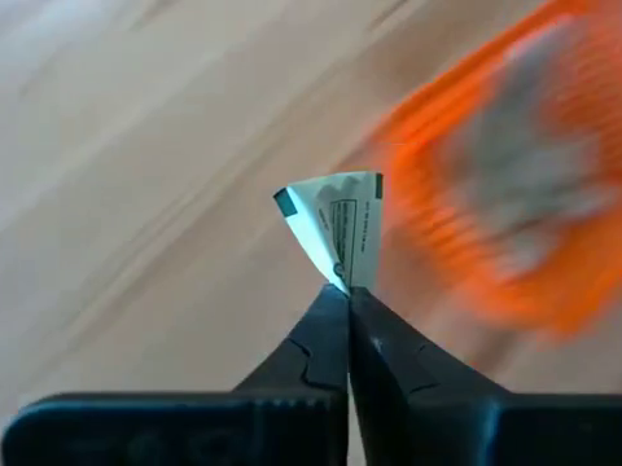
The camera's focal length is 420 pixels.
Prompt: Which of the two, the point at (469, 291) or the point at (362, 62), is further from the camera?
Response: point at (362, 62)

Prompt: Give the depth of the point at (180, 321) relative to the camera. Use mm. A rough figure will do. Digits only.
Response: 198

Prompt: does the point at (198, 93) sit further than 140 millimetres away from the lens
(yes/no)
Response: Yes.

Prompt: distance from camera to the point at (366, 48), in mm? A rough figure will do. Digits only.
Response: 250

Prompt: Please tell me the depth of the point at (569, 250) as seen from the camera. Use mm. A rough figure will do. Digits only.
Response: 221

Prompt: Find the distance between the point at (569, 250) and the point at (469, 291). Use mm. A rough figure will do. Digits only.
Response: 60

Prompt: the depth at the point at (178, 143), in mm? A rough figure will do. Digits only.
Response: 221

